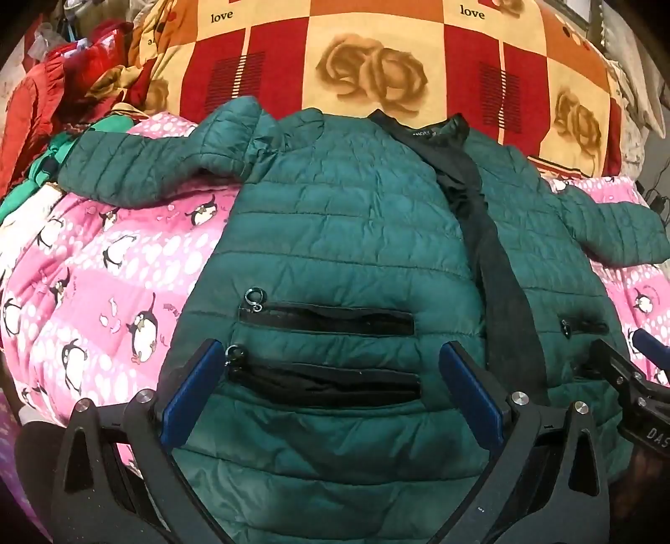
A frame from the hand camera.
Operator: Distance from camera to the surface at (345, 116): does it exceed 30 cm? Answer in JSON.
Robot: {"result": true}
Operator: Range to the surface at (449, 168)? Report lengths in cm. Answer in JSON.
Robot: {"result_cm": 28.4}
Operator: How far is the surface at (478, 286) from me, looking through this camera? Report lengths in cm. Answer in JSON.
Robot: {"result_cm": 17.8}
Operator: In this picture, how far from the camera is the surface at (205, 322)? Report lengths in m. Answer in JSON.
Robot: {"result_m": 0.153}
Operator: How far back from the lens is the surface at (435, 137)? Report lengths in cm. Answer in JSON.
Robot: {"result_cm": 34.9}
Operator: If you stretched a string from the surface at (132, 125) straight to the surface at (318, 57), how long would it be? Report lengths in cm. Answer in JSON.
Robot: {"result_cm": 38.1}
